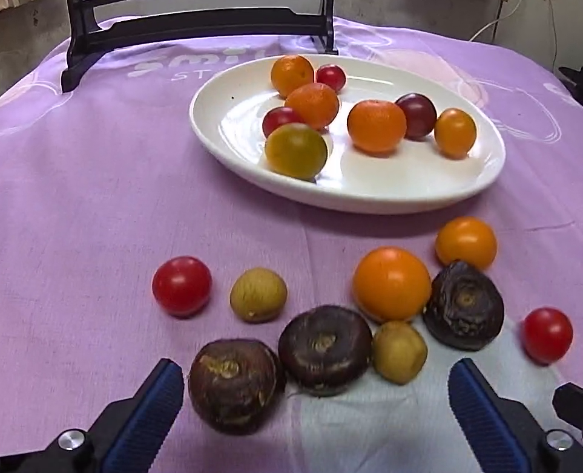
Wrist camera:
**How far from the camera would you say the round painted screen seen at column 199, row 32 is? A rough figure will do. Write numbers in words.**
Four hundred forty-one millimetres

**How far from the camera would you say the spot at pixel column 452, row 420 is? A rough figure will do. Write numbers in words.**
One hundred forty-seven millimetres

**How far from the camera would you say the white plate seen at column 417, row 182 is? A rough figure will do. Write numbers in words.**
Two hundred sixty millimetres

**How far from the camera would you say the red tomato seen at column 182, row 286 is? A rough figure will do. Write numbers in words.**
One hundred seventy-two millimetres

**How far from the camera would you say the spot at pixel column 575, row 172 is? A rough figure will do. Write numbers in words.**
Three hundred five millimetres

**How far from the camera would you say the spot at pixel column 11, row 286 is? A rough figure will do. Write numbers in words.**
One hundred eighty-five millimetres

